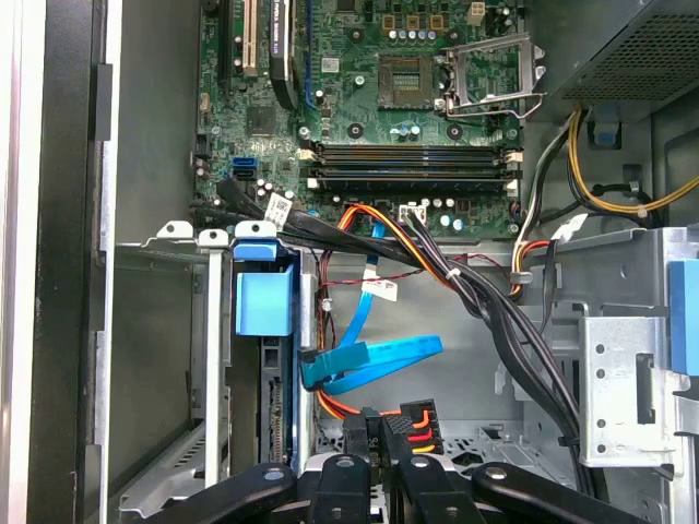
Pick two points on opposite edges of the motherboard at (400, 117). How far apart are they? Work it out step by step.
Actual size: about 24.1 cm
Opposite edges: (199, 110), (519, 122)
Apparent size = sqrt((519 - 199)^2 + (122 - 110)^2) = 320 px
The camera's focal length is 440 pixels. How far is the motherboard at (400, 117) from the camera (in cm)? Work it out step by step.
Depth = focal length * actual size / apparent size = 440 * 24.1 / 320 = 33.1 cm
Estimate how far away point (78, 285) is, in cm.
16.5
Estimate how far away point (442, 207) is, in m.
0.319
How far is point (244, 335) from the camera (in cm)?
18.5
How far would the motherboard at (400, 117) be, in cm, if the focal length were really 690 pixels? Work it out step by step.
Depth = focal length * actual size / apparent size = 690 * 24.1 / 320 = 52.0 cm
